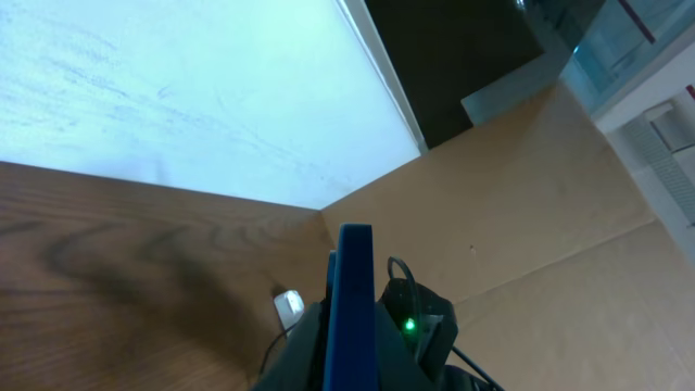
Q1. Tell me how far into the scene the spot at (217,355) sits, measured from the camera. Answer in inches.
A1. The z-distance from the camera to the spot at (217,355) is 18.5 inches.

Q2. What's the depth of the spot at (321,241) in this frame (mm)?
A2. The spot at (321,241) lies at roughly 1005 millimeters from the camera.

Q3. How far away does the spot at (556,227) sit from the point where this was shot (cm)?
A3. From the viewpoint of this photo, the spot at (556,227) is 86.8 centimeters away.

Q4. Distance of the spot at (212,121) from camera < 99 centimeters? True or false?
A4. true

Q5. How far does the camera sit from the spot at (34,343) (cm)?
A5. The distance between the lens and the spot at (34,343) is 29.6 centimeters.

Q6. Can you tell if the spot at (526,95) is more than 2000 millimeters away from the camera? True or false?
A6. false

